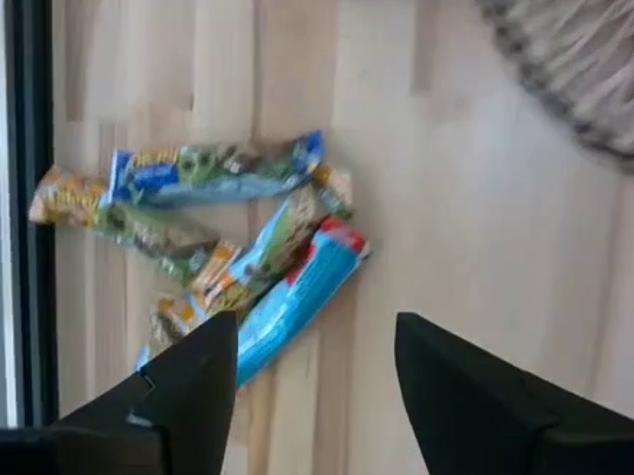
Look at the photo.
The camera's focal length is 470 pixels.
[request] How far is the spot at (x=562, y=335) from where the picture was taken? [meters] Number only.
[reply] 0.289
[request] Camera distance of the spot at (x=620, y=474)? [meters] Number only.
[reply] 0.047
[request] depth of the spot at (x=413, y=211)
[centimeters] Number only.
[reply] 28.7
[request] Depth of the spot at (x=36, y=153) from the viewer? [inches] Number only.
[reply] 11.3
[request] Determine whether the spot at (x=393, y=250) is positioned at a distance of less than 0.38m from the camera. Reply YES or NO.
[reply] YES.
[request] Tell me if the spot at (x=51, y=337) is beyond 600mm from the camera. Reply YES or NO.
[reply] NO.
